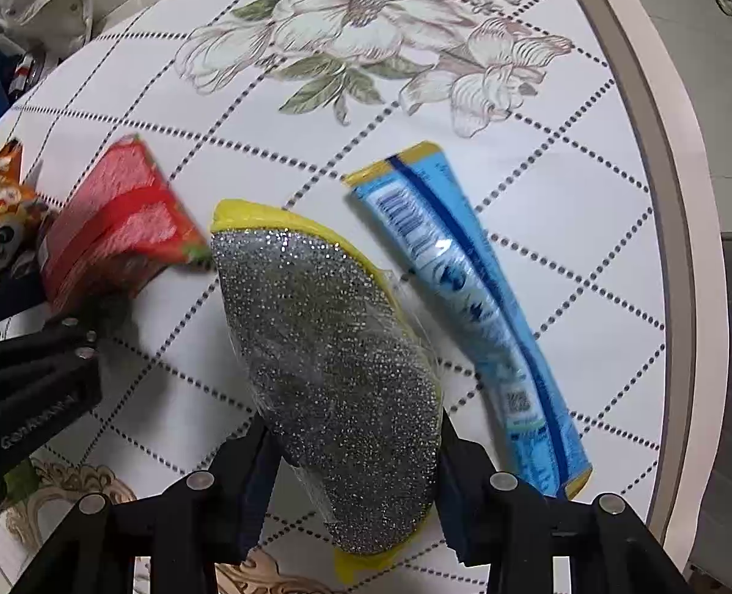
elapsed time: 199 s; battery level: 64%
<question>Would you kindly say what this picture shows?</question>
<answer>The picture shows a black gripper around a glittery grey and yellow object, with colourful packets nearby on a white floral-patterned surface.</answer>
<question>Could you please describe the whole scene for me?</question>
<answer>A black gripper is positioned around a sparkly grey, curved object with yellow edges, which seems to have clear plastic wrap on it. To its right lies a long blue packet, and to its left are a red packet and part of an orange one. They all rest on a white surface with dotted diagonal lines and a floral pattern.</answer>
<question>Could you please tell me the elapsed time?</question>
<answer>The elapsed time is 199 s.</answer>
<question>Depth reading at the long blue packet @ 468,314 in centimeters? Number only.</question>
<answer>12.8</answer>
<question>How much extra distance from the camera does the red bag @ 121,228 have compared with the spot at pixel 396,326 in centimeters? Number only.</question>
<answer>4.4</answer>
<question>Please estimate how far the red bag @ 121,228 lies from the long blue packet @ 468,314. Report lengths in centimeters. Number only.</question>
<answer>14.1</answer>
